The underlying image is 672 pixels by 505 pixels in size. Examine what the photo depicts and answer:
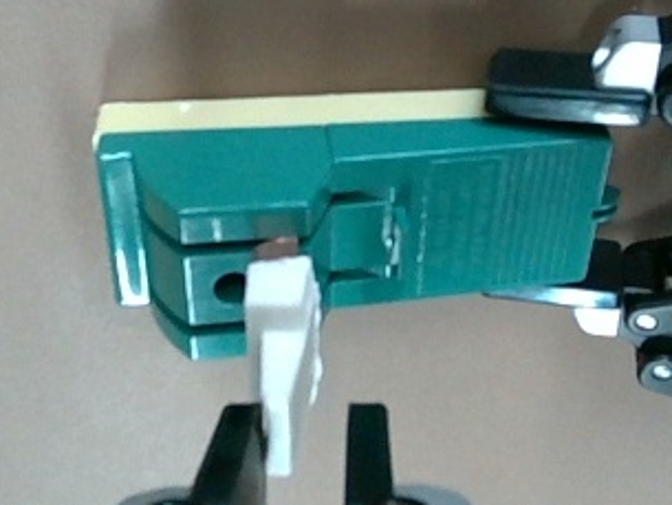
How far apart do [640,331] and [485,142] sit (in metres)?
0.073

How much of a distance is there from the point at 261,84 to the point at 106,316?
84 mm

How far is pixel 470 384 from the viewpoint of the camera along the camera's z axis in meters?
0.280

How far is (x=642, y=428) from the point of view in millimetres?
304

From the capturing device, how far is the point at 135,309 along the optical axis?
245 mm

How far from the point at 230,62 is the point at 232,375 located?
10.3 centimetres

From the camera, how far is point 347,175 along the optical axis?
0.186 meters

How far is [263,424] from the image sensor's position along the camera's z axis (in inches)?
6.44

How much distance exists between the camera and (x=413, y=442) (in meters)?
0.292

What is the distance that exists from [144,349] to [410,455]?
3.93 inches

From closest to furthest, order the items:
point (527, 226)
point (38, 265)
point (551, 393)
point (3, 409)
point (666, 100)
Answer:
point (666, 100)
point (527, 226)
point (38, 265)
point (3, 409)
point (551, 393)

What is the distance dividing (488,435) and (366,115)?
142 mm

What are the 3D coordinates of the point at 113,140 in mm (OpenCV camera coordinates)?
(-49, -25, 188)

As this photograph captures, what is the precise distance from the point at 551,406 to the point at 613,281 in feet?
0.262

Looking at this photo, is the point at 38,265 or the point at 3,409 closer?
the point at 38,265

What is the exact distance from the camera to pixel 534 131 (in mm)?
194

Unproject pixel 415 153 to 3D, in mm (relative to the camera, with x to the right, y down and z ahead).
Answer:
(18, -22, 187)

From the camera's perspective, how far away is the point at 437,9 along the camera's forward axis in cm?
19.9

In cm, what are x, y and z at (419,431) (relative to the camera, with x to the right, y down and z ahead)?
(2.8, 5.8, 29.0)

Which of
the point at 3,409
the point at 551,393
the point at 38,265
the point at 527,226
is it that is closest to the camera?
the point at 527,226

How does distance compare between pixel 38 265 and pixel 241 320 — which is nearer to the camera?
pixel 241 320

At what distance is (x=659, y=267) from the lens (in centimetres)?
23.1

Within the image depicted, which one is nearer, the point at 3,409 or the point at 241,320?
the point at 241,320
